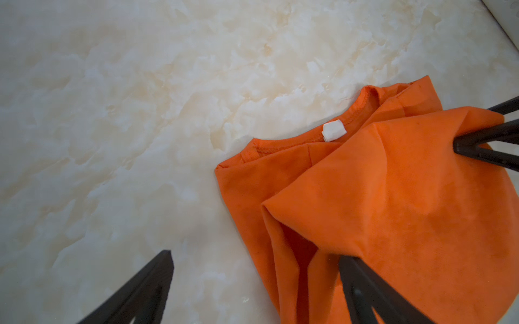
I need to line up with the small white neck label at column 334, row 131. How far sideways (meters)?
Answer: 0.076m to the right
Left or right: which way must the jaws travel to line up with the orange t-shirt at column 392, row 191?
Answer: Right
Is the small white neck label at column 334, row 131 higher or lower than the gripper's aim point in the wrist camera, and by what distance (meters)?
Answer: 0.029m up
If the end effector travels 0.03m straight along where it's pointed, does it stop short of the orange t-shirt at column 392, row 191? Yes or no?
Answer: Yes
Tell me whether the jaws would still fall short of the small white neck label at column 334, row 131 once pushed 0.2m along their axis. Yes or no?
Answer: No
